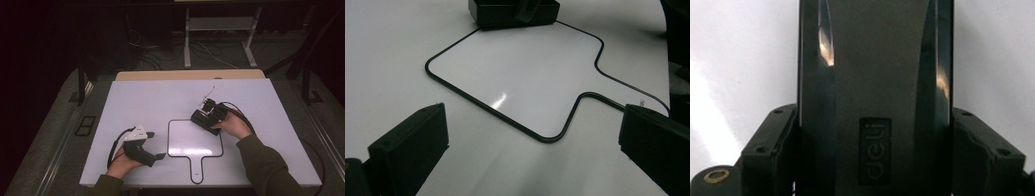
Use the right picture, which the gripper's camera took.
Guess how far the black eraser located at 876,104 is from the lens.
7.7 cm

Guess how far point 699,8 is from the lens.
11.9 cm

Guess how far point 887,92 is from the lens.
7.7 cm

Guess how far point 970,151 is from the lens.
7.2 cm

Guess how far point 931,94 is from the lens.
7.9 cm

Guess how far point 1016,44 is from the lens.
13.1 cm

